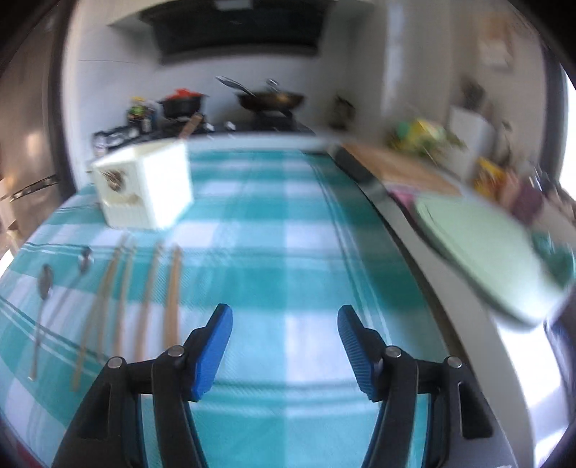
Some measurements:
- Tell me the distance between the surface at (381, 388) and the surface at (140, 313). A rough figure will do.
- ~9 inches
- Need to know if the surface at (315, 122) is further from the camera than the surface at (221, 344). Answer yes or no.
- yes
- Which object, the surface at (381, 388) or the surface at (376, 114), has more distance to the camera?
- The surface at (376, 114) is the farther one.
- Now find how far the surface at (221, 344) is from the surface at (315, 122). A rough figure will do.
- About 52 inches.
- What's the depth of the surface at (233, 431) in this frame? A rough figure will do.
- Roughly 5 inches.
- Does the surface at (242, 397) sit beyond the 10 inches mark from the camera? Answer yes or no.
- no
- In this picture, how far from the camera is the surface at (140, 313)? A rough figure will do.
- 8 inches from the camera.
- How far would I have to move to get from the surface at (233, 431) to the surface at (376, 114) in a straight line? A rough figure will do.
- It comes to 40 inches.
